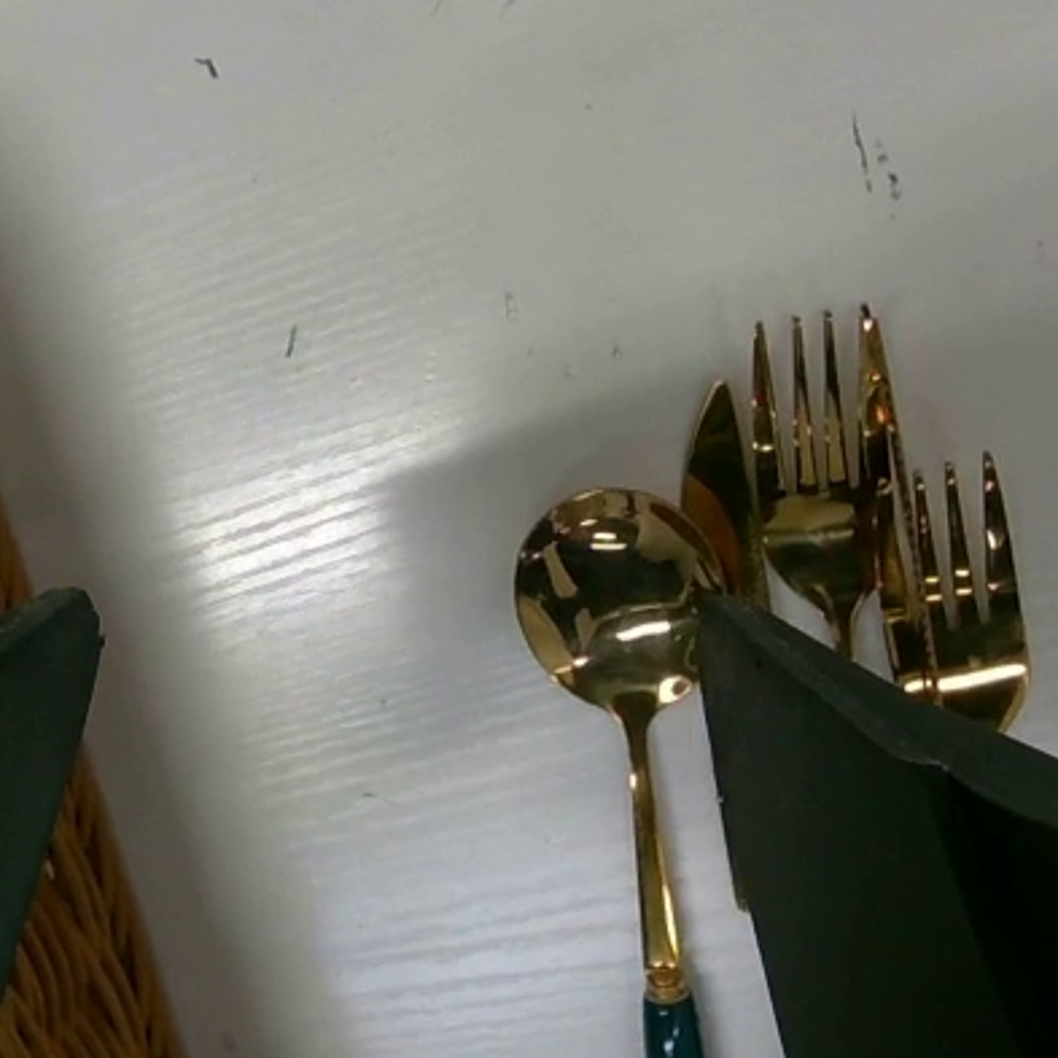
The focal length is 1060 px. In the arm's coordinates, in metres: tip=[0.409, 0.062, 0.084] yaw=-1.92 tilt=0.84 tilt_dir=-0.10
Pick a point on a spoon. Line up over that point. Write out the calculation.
Spoon: at (617, 585)
Where the gripper would land: (495, 555)
Offset right in the image ~ 0.027 m
Offset up in the image ~ -0.003 m
Image right, in the arm's axes = (cos(yaw), sin(yaw)) = (cos(-1.92), sin(-1.92)) = (-0.342, -0.940)
Image up, in the arm's axes = (-sin(yaw), cos(yaw)) = (0.940, -0.342)
Move = offset right * image right + offset up * image up = 0.027 * (-0.342, -0.940) + (-0.003) * (0.940, -0.342) = (-0.012, -0.024) m
New position = tip + move = (0.409, 0.062) + (-0.012, -0.024) = (0.397, 0.038) m
Distance to move = sqrt((-0.012)**2 + (-0.024)**2) = 0.027 m
Lined up already (within 0.02 m)? 0.027 >= 0.02, so no
